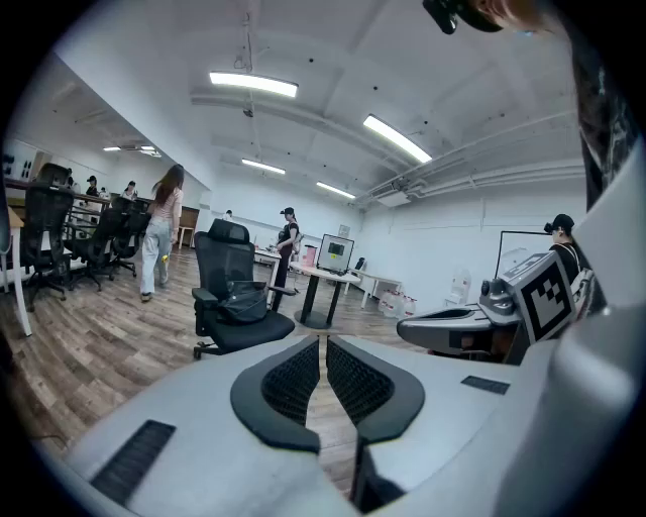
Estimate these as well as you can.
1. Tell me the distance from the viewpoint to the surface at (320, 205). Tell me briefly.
The depth of the surface at (320, 205) is 18.1 feet.
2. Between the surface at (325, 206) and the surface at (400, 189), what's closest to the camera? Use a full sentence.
For the surface at (325, 206) versus the surface at (400, 189), closer to the camera is the surface at (400, 189).
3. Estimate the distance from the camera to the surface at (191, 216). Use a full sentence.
The z-distance from the camera to the surface at (191, 216) is 14.0 feet.
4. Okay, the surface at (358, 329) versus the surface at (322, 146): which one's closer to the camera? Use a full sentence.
Of the two, the surface at (358, 329) and the surface at (322, 146), the one nearest the camera is the surface at (358, 329).
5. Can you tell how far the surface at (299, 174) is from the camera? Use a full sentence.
Along the camera's viewing axis, the surface at (299, 174) is 15.8 feet out.
